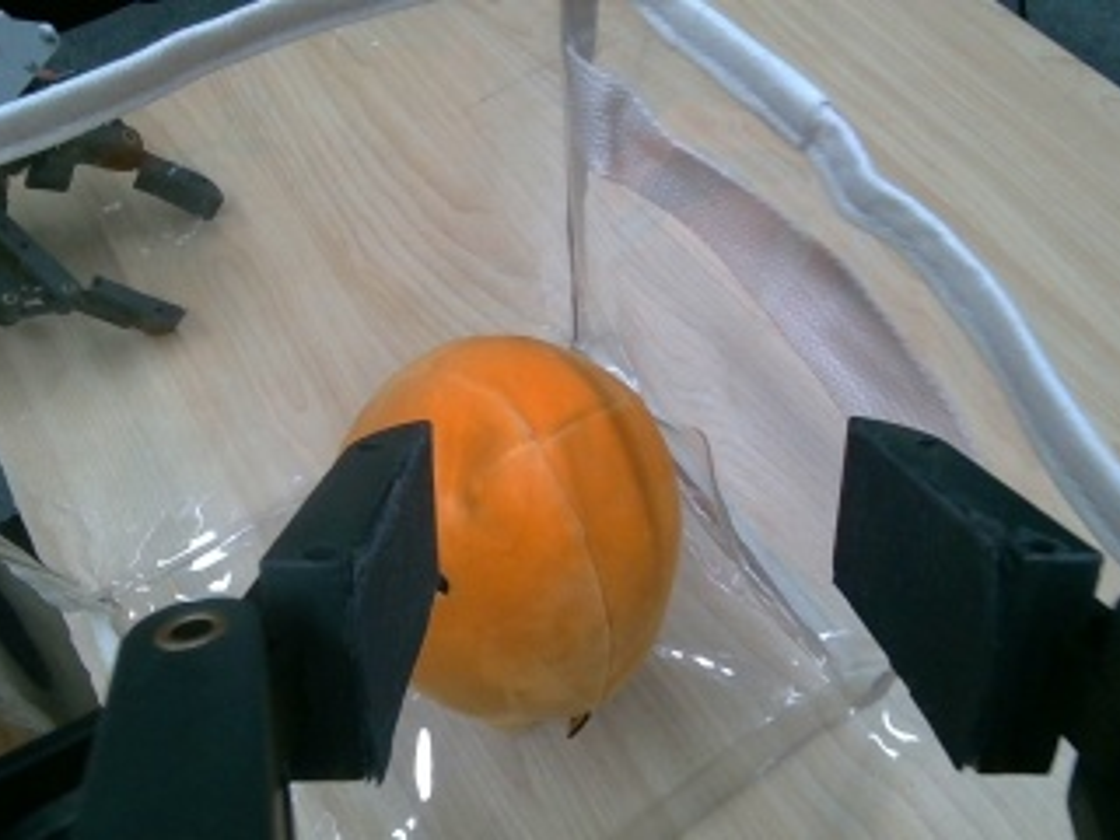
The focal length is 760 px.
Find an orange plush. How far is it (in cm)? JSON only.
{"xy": [554, 481], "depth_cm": 19.7}
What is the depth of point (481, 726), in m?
0.294
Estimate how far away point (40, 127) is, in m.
0.154
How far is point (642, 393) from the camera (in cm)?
35.4
